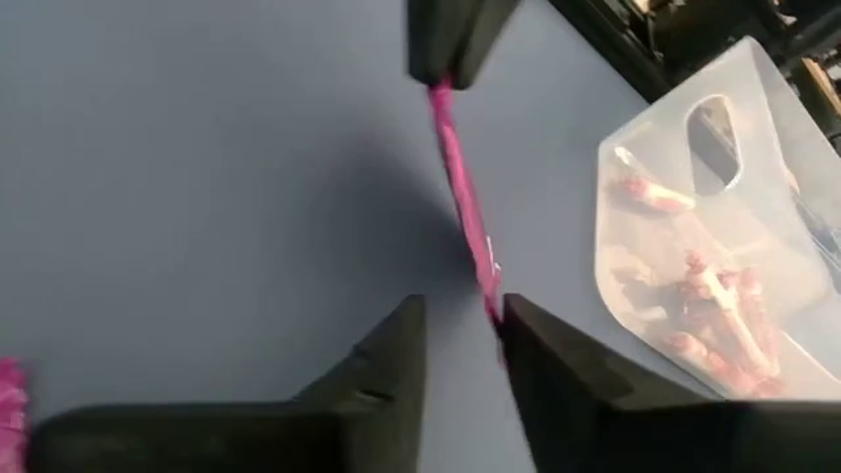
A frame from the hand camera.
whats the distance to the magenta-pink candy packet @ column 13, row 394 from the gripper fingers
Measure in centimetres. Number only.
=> 9.0
